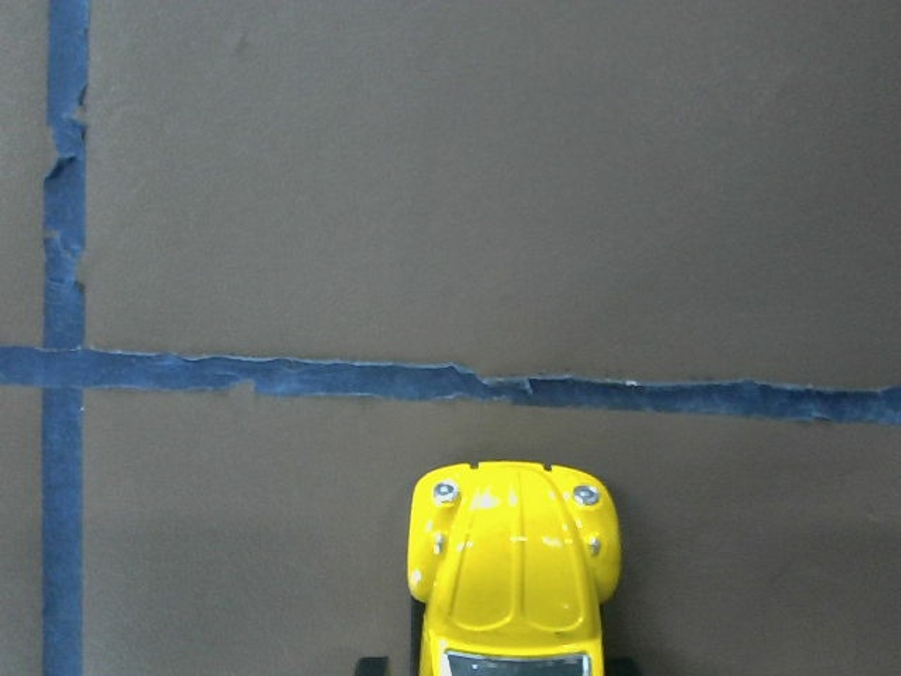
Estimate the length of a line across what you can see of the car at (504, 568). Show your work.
True size ≈ 4.8 cm
Edge pixels: (407, 568), (620, 568)
Apparent size = 620 − 407 = 213 px
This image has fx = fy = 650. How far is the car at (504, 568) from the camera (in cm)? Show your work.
Distance = focal length × true size / apparent size = 650 × 4.8 / 213 = 14.6 cm
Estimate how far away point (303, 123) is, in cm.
16.1
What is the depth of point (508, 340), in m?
0.164
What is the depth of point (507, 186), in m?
0.163
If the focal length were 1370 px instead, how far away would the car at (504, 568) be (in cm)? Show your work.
Distance = focal length × true size / apparent size = 1370 × 4.8 / 213 = 30.9 cm
